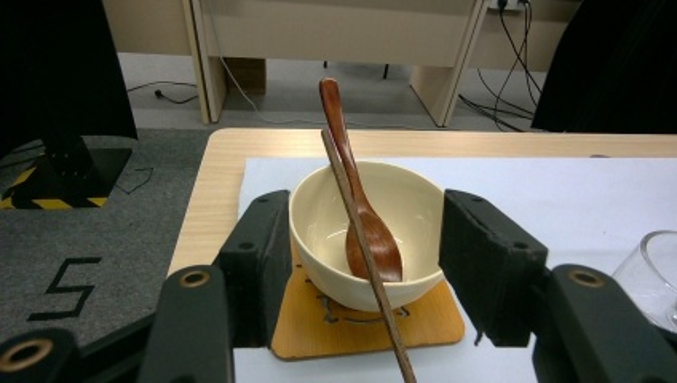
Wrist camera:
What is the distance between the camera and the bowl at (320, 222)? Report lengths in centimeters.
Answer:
27.9
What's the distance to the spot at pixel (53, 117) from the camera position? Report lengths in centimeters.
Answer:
111.9
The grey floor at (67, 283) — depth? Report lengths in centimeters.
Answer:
96.8
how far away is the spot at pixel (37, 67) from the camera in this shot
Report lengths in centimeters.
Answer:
104.0
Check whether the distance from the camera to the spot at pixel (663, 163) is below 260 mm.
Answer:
no
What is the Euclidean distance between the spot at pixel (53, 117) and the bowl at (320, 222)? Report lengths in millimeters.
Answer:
1270
